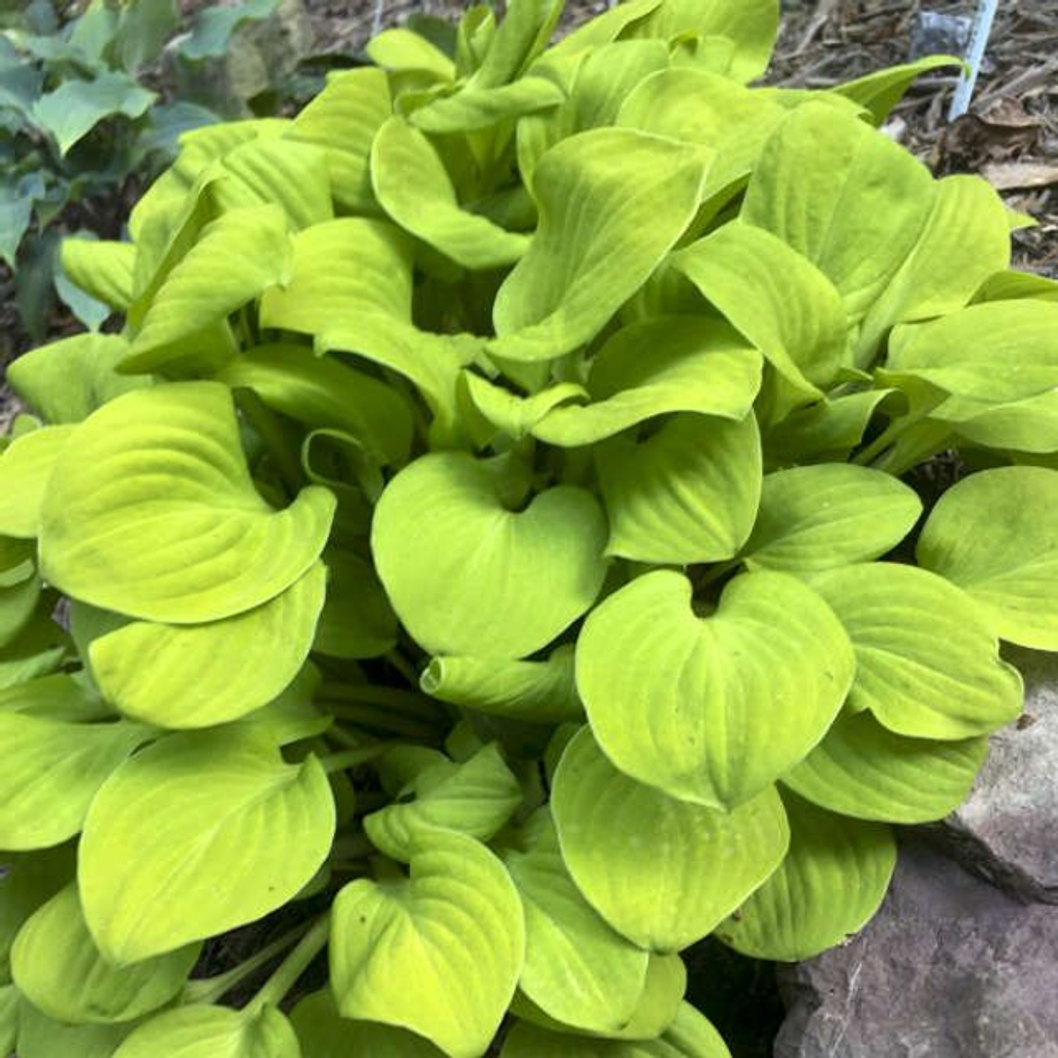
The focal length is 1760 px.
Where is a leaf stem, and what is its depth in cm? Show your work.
Location: (238, 971)
Edge pixels: (187, 1002), (309, 924)
Apparent size = sqrt((309 - 187)^2 + (1002 - 924)^2) = 145 px
Physical size: about 6.1 cm
Depth = focal length * physical size / apparent size = 1760 * 6.1 / 145 = 74.0 cm
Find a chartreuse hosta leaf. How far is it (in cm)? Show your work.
Location: (172, 511)
Edge pixels: (50, 481), (318, 554)
Apparent size = sqrt((318 - 50)^2 + (554 - 481)^2) = 278 px
Physical size: about 10.8 cm
Depth = focal length * physical size / apparent size = 1760 * 10.8 / 278 = 68.4 cm
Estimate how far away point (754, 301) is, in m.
0.70
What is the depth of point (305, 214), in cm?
79.6
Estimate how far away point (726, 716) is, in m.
0.63
